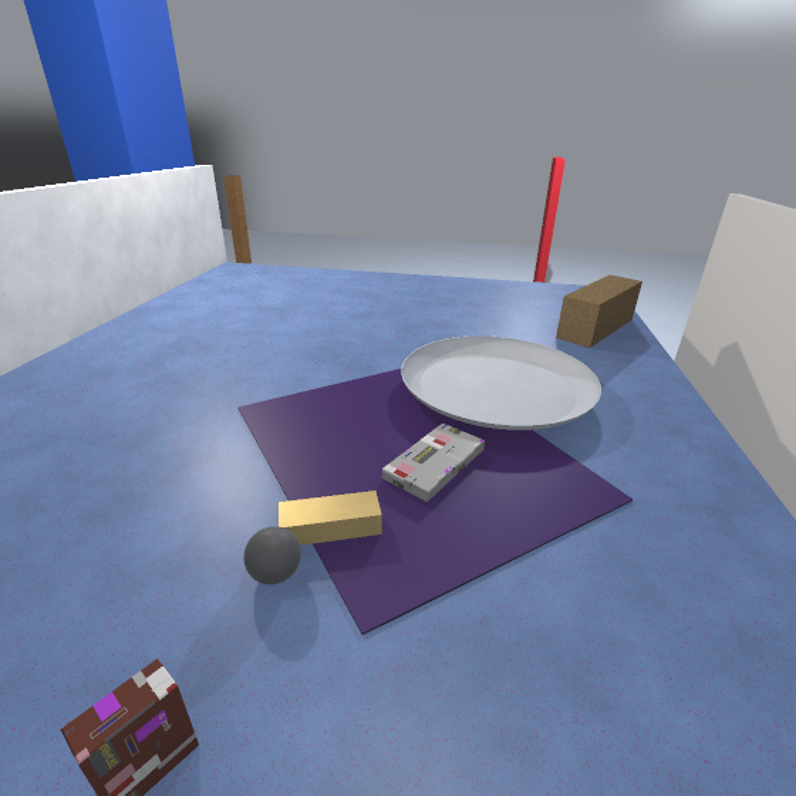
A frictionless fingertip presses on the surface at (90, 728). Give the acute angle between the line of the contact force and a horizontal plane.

roughly 90°

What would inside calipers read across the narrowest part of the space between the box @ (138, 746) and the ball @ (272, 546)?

roughly 3.6 in

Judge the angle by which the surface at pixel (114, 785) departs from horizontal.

roughly 90°

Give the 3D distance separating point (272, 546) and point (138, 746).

roughly 5.4 in

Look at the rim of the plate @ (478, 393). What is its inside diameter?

roughly 10.0 in

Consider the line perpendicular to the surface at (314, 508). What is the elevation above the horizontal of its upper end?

roughly 90°

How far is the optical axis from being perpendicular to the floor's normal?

roughly 30°

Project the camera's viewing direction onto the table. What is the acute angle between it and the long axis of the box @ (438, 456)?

roughly 37°

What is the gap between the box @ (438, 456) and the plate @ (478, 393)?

roughly 0.4 in

